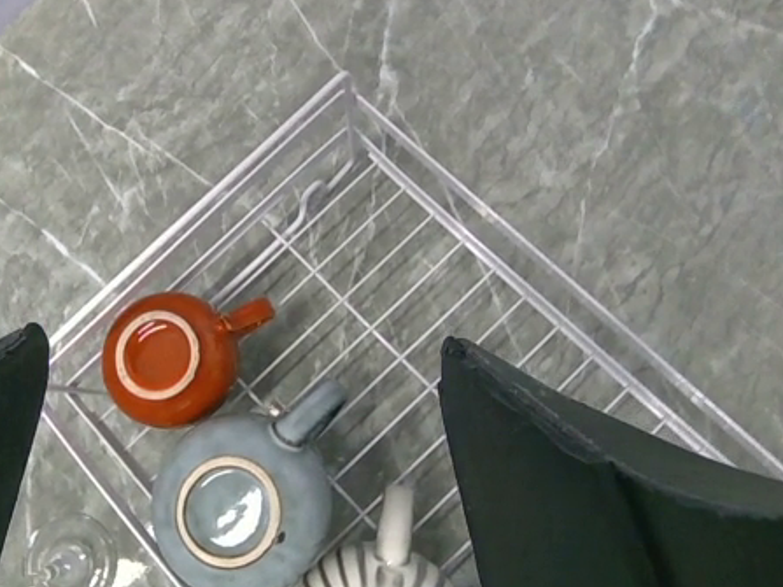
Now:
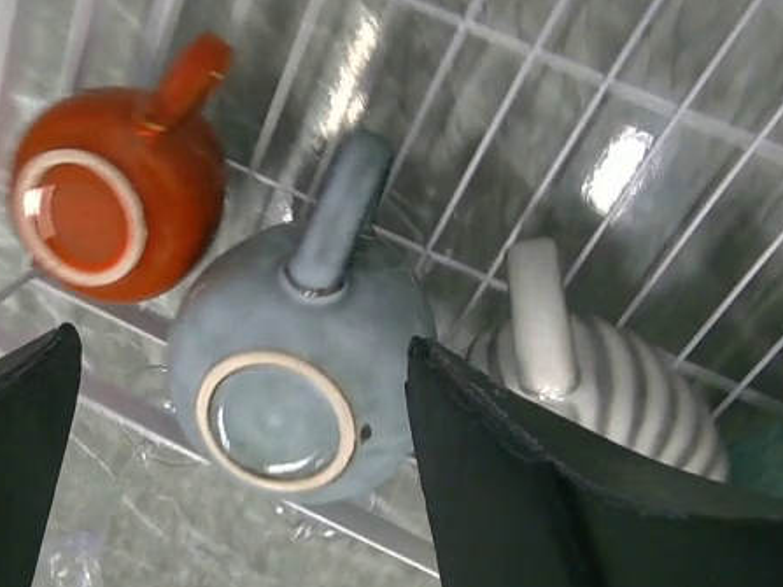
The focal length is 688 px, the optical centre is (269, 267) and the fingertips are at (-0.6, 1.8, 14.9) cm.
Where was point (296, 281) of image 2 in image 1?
[277, 432]
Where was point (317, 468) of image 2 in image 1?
[240, 553]
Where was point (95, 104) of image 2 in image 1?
[195, 302]
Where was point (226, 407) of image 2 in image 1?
[203, 491]
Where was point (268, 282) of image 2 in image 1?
[262, 427]
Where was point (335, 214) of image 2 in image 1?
[311, 407]
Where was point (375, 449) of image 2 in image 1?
[281, 554]
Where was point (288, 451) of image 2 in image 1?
[226, 535]
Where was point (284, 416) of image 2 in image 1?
[235, 509]
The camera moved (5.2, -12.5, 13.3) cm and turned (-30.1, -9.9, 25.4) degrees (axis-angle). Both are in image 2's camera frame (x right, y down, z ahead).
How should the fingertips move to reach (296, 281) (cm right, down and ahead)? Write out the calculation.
In image 1: (277, 432)
Lens distortion: small
With the camera's turn undone = (277, 432) rotated by (30.1, 9.9, -25.4) degrees = (388, 24)
Parallax in y = 24 - 281 = -257 px
Pixels from centre = 24 - 267 = -243 px
Depth = (focal length * move down - pixels from centre * move ahead) / parallax = (688 * (-12.5) - (-243) * 13.3) / (-257) = (-8600 - (-3231.9)) / (-257) = -5368.1 / (-257) = 20.9 cm
Right of the camera = (x - centre x) * depth / focal length = (296 - 269) * 20.9 / 688 = 0.8 cm
Down from the camera = (y - centre y) * depth / focal length = (281 - 267) * 20.9 / 688 = 0.4 cm
Offset = (right, down, depth) - fingertips = (0.8, 0.4, 20.9) - (-0.6, 1.8, 14.9) = (1.4, -1.4, 6.0) cm
Between the fingers? no
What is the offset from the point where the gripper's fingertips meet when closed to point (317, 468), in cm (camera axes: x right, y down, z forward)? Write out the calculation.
In image 1: (240, 553)
Lens distortion: small
With the camera's turn undone = (240, 553) rotated by (30.1, 9.9, -25.4) degrees = (398, 148)
Parallax in y = 148 - 468 = -320 px
Pixels from centre = 148 - 267 = -119 px
Depth = (focal length * move down - pixels from centre * move ahead) / parallax = (688 * (-12.5) - (-119) * 13.3) / (-320) = (-8600 - (-1582.7)) / (-320) = -7017.3 / (-320) = 21.9 cm
Right of the camera = (x - centre x) * depth / focal length = (317 - 269) * 21.9 / 688 = 1.5 cm
Down from the camera = (y - centre y) * depth / focal length = (468 - 267) * 21.9 / 688 = 6.4 cm
Offset = (right, down, depth) - fingertips = (1.5, 6.4, 21.9) - (-0.6, 1.8, 14.9) = (2.1, 4.6, 7.0) cm
Between the fingers? no
